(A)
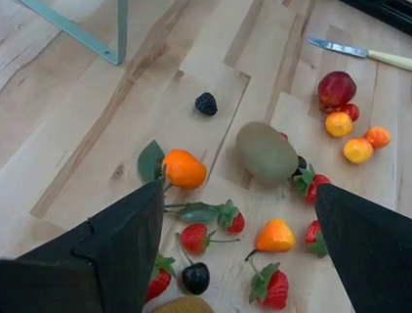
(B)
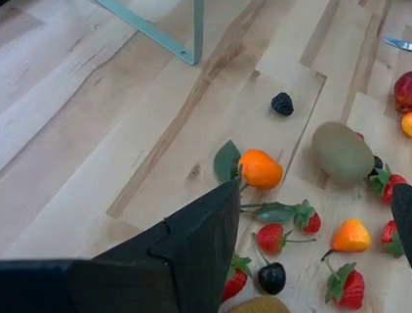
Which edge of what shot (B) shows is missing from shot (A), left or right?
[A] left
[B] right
[A] left

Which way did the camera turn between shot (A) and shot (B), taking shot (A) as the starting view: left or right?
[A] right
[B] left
[B] left

